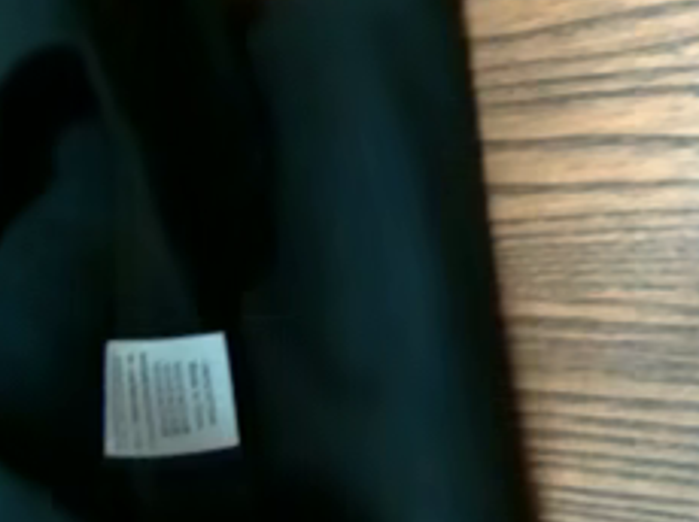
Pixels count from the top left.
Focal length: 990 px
Does the white tag measure less than 4 centimeters from side to side? True or false?
True.
How far back from the lens is the white tag?
23.6 centimeters.
